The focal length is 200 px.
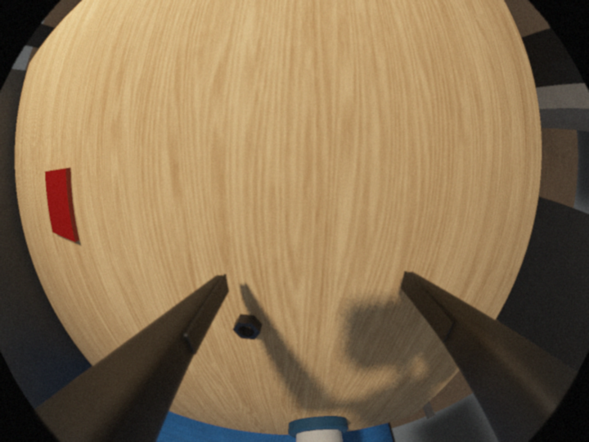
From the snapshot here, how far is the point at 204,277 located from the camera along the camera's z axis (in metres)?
0.110

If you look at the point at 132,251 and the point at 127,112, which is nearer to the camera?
the point at 127,112

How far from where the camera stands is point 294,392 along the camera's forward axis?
151mm

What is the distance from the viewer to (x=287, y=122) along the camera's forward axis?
3.37 inches

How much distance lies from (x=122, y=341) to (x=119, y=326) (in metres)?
0.038

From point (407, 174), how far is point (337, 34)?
84 mm

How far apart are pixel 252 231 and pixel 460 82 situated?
6.27 inches

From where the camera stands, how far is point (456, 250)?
4.13 inches

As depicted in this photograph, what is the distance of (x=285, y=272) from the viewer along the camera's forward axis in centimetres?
10.8

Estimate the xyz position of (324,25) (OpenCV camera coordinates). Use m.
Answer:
(0.016, -0.103, 0.069)

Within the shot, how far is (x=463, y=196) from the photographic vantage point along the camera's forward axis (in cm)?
9.4

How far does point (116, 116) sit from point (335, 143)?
0.138 m

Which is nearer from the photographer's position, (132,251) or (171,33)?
(171,33)

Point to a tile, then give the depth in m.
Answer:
(71, 214), 0.094 m

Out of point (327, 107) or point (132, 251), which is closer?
point (327, 107)

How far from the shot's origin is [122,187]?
0.093 meters

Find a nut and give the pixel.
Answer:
(247, 331)

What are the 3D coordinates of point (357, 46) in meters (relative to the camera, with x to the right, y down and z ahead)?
(0.033, -0.091, 0.072)

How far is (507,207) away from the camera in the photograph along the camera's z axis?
0.095 m
